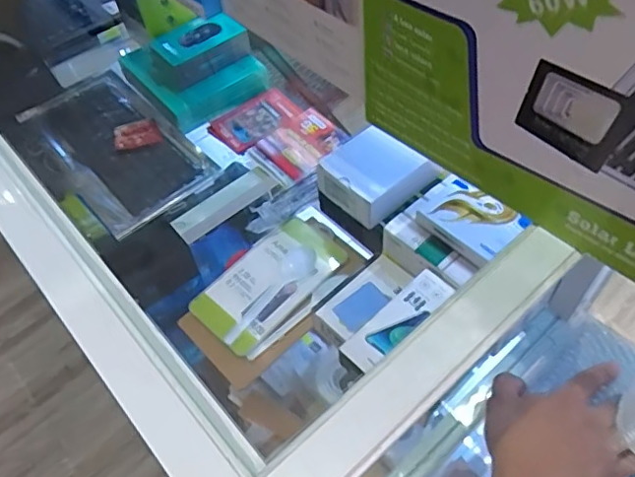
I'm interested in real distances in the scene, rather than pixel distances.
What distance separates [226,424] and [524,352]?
1.208ft

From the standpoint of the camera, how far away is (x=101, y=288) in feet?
1.091

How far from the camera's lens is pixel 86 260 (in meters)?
0.346

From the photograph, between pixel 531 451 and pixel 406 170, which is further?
pixel 406 170

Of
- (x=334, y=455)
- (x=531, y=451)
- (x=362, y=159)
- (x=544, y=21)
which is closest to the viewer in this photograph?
(x=544, y=21)

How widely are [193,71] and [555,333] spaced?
561 mm

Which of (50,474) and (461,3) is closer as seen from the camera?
(461,3)

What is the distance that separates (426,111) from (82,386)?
132.7 cm

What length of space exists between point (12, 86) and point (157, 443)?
2.272ft

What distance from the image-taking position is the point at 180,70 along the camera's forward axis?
0.758m

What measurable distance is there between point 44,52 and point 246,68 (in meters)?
0.346

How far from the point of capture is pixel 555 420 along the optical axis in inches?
17.42

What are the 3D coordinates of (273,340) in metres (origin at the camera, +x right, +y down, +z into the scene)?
(-0.046, 0.105, 0.571)

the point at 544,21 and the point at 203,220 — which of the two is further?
the point at 203,220

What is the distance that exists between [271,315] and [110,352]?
284 millimetres

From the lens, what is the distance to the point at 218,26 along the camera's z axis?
30.07 inches

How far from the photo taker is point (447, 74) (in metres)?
0.304

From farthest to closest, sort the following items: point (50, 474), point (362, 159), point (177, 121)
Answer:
point (50, 474) > point (177, 121) > point (362, 159)

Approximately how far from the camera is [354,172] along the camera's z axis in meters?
0.585

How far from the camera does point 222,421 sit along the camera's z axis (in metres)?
0.285

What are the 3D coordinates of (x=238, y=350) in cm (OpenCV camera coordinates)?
(-7.9, 11.3, 56.1)

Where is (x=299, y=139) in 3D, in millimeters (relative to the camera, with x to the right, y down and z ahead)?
(-23, -129, 725)

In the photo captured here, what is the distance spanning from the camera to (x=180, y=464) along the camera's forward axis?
27.1 cm
